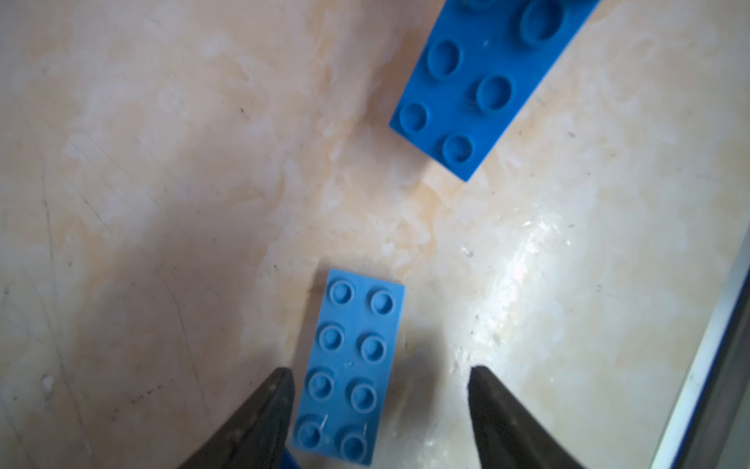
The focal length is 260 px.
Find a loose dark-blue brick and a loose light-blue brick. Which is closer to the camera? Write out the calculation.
Loose dark-blue brick: pixel (483, 81), depth ≈ 7.3 cm
Loose light-blue brick: pixel (350, 366), depth ≈ 9.8 cm
Compare the depths: 7.3 < 9.8
Closer: loose dark-blue brick
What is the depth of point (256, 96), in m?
0.135
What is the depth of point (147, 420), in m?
0.118
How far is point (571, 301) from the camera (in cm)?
12.1
